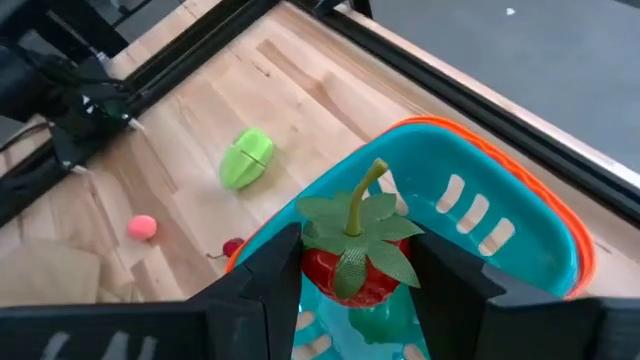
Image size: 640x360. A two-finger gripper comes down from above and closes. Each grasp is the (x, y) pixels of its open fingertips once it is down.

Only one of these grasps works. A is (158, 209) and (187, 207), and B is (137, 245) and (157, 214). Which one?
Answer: B

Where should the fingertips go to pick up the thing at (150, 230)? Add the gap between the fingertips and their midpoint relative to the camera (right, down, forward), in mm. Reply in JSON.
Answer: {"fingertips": [[125, 230], [169, 229]], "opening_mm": 68, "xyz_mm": [-222, 61, 400]}

